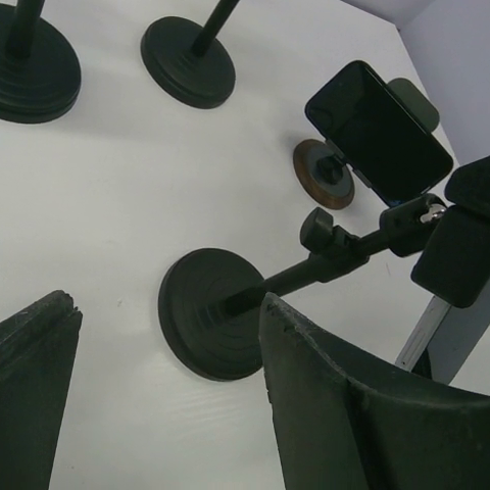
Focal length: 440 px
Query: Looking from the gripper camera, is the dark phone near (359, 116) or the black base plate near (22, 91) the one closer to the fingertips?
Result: the black base plate
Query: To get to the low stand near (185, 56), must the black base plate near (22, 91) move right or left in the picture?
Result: right
